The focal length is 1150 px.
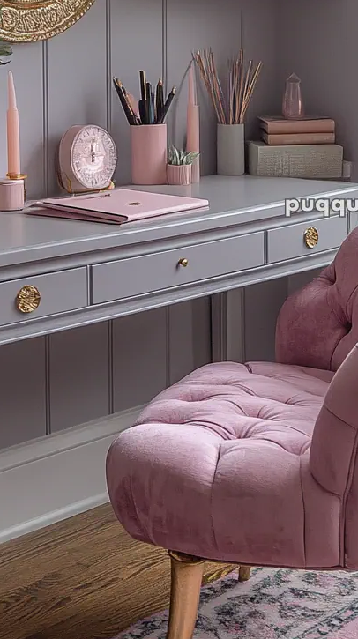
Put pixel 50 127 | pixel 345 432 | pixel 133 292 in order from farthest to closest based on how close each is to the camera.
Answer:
pixel 50 127 → pixel 133 292 → pixel 345 432

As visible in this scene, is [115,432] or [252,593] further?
[115,432]

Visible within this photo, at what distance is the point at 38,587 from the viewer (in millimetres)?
2615

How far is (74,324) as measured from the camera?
86.7 inches

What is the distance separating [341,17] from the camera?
125 inches

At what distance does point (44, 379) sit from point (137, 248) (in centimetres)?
72

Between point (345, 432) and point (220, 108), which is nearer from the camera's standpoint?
point (345, 432)

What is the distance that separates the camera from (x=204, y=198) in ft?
8.62

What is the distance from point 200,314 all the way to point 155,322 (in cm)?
18

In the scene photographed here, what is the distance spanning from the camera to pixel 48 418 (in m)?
2.92

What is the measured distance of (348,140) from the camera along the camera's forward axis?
10.6ft

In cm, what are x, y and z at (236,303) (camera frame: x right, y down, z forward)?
(16, -5, 328)

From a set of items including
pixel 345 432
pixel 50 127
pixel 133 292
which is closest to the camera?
pixel 345 432

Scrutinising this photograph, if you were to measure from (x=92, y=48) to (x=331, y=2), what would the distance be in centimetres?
78

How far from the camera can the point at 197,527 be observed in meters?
1.93

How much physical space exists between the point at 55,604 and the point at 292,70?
166cm

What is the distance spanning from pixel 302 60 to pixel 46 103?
35.7 inches

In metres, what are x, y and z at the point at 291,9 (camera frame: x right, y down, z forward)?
(0.33, -0.90, 3.28)

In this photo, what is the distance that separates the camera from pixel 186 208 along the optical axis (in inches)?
95.8

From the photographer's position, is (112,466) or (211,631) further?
(211,631)

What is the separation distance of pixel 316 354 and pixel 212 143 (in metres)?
0.87

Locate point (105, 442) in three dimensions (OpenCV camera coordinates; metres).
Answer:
(-0.19, 0.32, 3.07)

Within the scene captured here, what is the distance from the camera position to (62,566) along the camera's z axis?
272 cm
